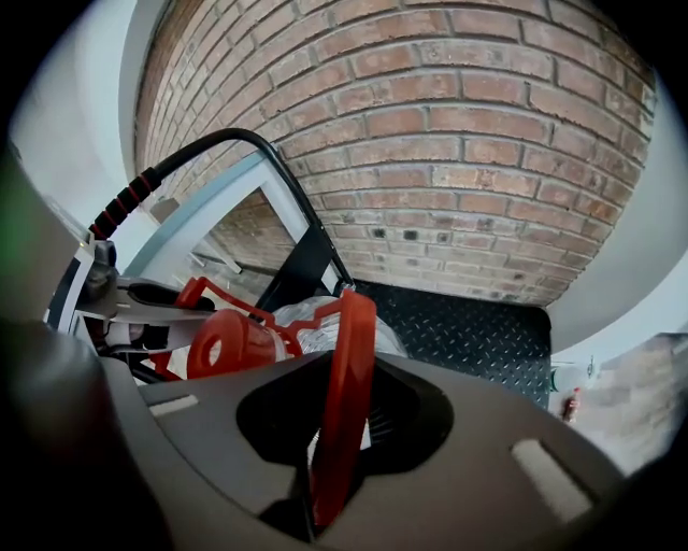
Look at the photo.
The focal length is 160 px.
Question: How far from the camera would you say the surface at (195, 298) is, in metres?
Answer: Somewhere near 0.110 metres.

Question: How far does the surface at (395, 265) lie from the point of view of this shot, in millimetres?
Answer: About 535 millimetres.

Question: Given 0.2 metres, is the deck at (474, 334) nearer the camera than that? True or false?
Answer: False

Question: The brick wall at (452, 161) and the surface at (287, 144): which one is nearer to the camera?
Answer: Going with the brick wall at (452, 161).

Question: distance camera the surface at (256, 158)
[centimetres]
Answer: It's 28.9 centimetres away.

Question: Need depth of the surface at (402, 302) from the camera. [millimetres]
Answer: Around 574 millimetres.

